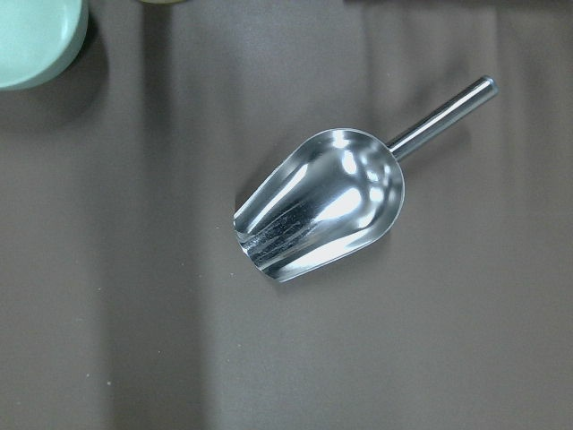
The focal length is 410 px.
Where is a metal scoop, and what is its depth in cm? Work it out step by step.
Location: (333, 197)
Opposite edges: (333, 130), (402, 202)
Size in the image = sqrt((402 - 333)**2 + (202 - 130)**2) = 100 px
Physical size ~ 8.1 cm
Depth = focal length * physical size / size in the image = 410 * 8.1 / 100 = 33.2 cm
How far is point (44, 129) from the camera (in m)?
0.360
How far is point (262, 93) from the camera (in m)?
0.368
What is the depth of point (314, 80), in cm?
37.0
